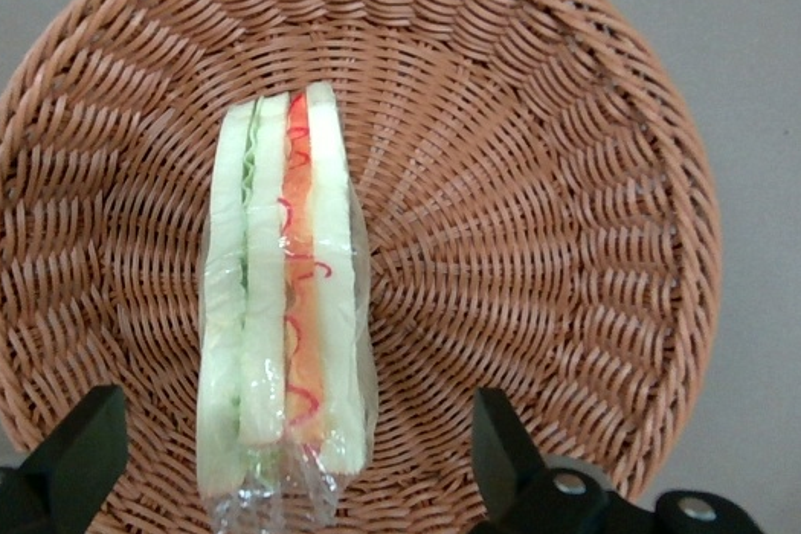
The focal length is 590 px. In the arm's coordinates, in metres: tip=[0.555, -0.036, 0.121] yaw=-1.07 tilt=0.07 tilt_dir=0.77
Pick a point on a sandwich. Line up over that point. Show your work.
Sandwich: at (284, 307)
Going straight down, the gripper lands at: (303, 396)
Error right in the picture: about -0.006 m
Error up in the picture: about 0.022 m
Picture right, in the arm's axes = (cos(yaw), sin(yaw)) = (cos(-1.07), sin(-1.07)) = (0.480, -0.877)
Picture up, in the arm's axes = (-sin(yaw), cos(yaw)) = (0.877, 0.480)
Move = error right * picture right + error up * picture up = -0.006 * (0.480, -0.877) + 0.022 * (0.877, 0.480) = (0.016, 0.016) m
New position = tip + move = (0.555, -0.036) + (0.016, 0.016) = (0.571, -0.020) m
Distance to move = sqrt(0.016^2 + 0.016^2) = 0.023 m
Lined up before the move (within 0.02 m)? 0.023 >= 0.02, so no
